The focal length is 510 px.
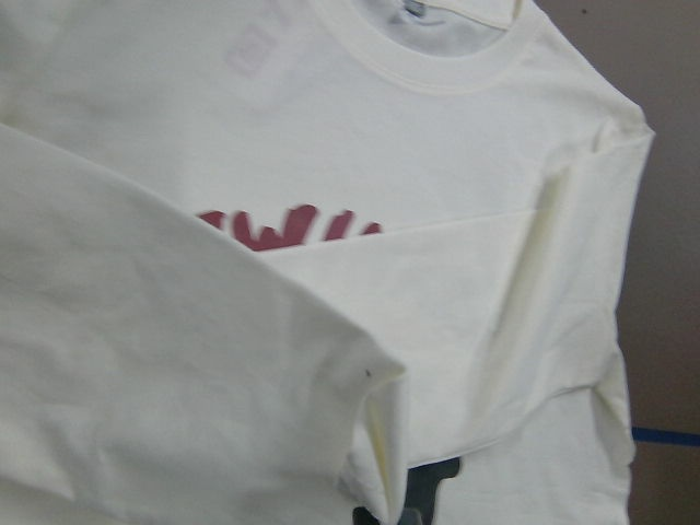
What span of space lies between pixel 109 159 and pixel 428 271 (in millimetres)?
189

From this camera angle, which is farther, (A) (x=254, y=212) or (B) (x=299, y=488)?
(A) (x=254, y=212)

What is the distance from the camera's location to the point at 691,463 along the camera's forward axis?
0.419 m

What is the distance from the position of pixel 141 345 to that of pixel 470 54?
0.939ft

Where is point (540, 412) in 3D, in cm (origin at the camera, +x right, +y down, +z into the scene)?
(13.1, 10.2, 35.1)

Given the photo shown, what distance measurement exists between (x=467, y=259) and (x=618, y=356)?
0.152 metres

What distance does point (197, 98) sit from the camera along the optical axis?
272mm

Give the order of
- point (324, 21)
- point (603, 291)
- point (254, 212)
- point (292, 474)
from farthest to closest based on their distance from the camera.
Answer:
point (603, 291)
point (324, 21)
point (254, 212)
point (292, 474)

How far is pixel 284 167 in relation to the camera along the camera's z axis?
11.41 inches

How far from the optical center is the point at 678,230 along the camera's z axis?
1.442 feet

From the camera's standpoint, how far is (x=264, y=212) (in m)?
0.282

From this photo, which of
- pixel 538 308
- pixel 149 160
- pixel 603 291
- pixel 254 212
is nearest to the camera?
pixel 149 160

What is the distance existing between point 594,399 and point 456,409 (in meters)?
0.127

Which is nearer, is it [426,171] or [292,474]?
[292,474]

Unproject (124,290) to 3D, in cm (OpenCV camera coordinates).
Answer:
(-9.8, 1.1, 22.1)

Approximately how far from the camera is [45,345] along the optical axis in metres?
0.215

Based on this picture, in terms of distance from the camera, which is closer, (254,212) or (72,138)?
(72,138)

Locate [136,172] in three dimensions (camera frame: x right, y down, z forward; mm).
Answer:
(-108, -47, 255)

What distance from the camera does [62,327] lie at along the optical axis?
0.218 m

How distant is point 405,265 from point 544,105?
0.571 feet

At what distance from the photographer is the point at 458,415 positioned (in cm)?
31.1

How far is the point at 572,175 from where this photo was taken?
1.217 ft

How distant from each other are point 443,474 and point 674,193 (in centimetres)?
32.3
